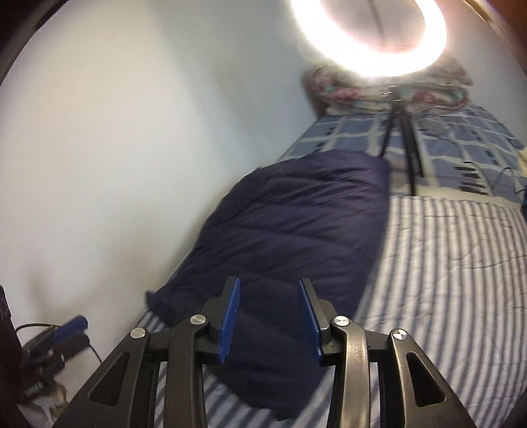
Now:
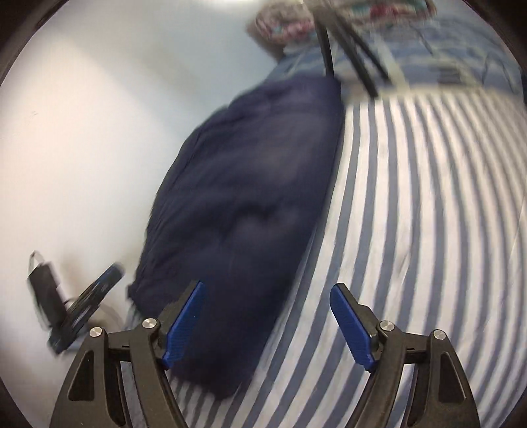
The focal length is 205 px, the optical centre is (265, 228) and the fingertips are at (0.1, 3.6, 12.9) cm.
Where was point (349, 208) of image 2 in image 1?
[389, 277]
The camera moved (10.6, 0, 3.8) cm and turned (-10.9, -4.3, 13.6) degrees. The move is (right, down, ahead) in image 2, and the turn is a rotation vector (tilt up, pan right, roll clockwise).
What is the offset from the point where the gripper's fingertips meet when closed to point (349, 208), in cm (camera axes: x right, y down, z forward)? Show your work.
In image 1: (389, 277)
Lens distortion: too large to triangulate
Estimated depth: about 18.2 cm
Right of the camera: about 8.0 cm
Down from the camera: about -1.9 cm
From the fingertips = (right, down, depth) - fingertips = (8.0, -1.9, 18.2) - (0.1, 3.6, 12.9) = (7.9, -5.5, 5.3) cm
Between the fingers? no
